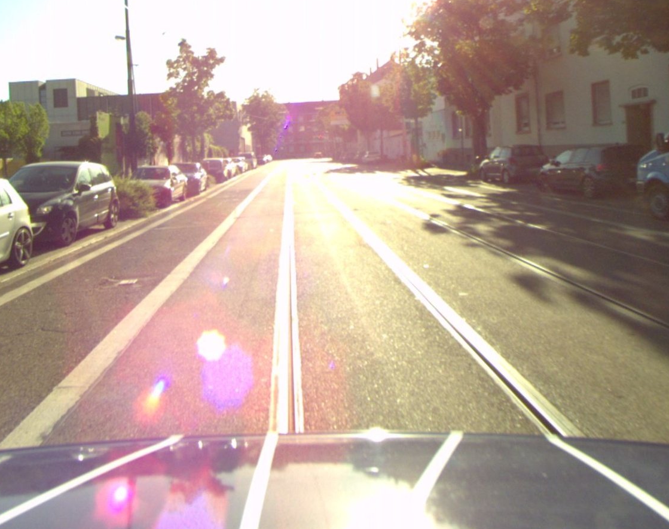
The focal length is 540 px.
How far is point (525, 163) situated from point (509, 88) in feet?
17.7

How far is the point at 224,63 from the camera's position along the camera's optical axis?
28750mm

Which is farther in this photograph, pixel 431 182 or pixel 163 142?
pixel 163 142

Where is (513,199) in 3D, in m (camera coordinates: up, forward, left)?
(1.91, 15.98, -4.95)

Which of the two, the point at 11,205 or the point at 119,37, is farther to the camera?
the point at 119,37

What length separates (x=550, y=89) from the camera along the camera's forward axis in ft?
81.6

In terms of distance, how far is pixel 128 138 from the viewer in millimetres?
25125

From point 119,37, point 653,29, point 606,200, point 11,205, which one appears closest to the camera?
point 11,205

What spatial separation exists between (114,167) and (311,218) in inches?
559

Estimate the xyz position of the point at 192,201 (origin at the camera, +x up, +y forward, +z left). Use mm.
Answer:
(2491, 21182, 5734)

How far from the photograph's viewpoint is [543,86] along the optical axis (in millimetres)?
25494

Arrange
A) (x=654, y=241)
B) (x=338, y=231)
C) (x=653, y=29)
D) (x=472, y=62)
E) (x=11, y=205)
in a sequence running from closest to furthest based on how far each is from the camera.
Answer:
(x=11, y=205) → (x=654, y=241) → (x=338, y=231) → (x=653, y=29) → (x=472, y=62)

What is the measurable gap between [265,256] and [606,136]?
56.8 ft

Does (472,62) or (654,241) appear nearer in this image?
(654,241)

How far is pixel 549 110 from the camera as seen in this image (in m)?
25.5

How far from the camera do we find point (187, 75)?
94.5ft

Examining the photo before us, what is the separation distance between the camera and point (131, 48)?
2439 cm

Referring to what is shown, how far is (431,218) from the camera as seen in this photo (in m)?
12.4

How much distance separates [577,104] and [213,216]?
16.3 metres

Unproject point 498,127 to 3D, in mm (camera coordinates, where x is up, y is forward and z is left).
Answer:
(7748, 31011, -9099)

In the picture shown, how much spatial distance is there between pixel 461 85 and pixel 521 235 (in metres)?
17.5

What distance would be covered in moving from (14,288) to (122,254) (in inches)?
94.8

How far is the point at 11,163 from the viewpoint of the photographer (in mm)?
51629
